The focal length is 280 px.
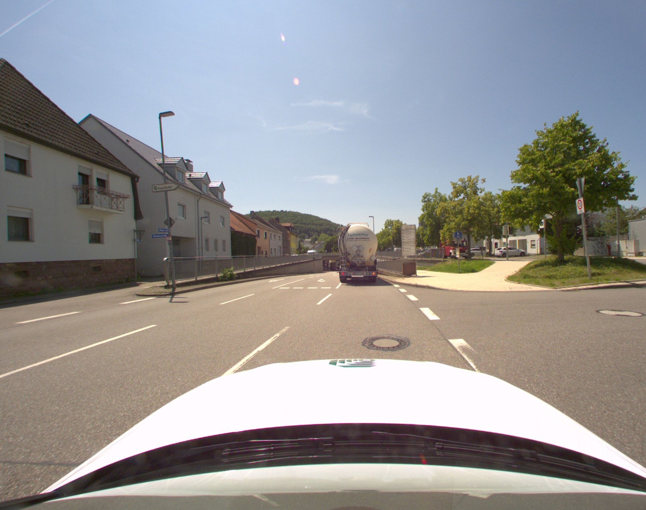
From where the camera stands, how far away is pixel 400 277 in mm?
21081

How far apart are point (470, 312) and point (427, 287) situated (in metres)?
7.05

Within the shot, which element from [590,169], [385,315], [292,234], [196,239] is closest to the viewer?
[385,315]

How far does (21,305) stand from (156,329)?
363 inches

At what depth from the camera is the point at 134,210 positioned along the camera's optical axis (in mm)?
20055

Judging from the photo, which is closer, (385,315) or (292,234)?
(385,315)

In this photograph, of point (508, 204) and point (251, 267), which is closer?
point (508, 204)

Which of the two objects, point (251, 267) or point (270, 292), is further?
point (251, 267)

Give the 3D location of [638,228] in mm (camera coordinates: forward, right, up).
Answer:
(23635, 29475, 2429)

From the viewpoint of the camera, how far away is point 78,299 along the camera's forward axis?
12641 millimetres

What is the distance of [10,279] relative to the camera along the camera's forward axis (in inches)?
509

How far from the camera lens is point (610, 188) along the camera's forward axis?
12.6 m

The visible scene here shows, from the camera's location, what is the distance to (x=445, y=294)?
10408 millimetres

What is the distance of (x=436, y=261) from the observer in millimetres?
30355

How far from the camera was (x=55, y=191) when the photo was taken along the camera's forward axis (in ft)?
48.6

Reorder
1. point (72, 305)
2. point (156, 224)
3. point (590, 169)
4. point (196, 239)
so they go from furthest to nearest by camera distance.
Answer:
point (196, 239), point (156, 224), point (590, 169), point (72, 305)

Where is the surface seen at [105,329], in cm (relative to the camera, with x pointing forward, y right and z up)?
(654, -463, -158)

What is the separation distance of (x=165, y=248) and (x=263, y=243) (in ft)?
97.0

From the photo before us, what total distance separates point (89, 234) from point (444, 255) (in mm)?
33680

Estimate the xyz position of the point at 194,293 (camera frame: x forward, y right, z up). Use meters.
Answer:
(13.58, -5.81, -1.77)

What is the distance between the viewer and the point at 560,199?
13305 mm

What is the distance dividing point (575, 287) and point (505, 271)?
777cm

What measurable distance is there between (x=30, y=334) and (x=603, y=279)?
55.0 ft
